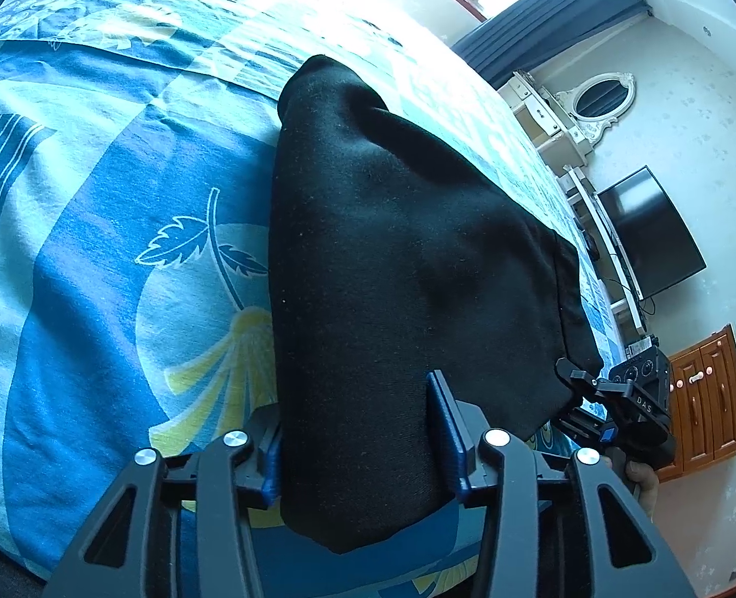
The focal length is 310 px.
### Where in the image can you see a white dresser?
(548,114)

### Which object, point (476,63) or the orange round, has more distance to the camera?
can't see any orange round

### Which is further into the scene, point (340,296) or point (150,151)?
point (150,151)

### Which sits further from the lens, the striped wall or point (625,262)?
striped wall not found

### Which of point (577,83) and point (278,559) is at the greater distance from the camera?
point (577,83)

